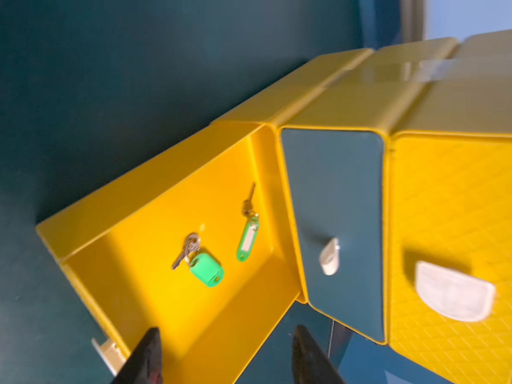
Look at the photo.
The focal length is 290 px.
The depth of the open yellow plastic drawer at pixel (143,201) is 15.6 cm.
